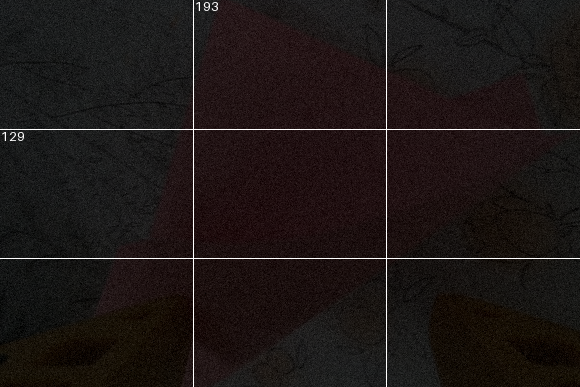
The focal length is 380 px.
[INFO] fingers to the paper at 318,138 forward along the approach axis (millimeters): 12
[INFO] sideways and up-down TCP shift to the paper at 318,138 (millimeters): right by 1, up by 41
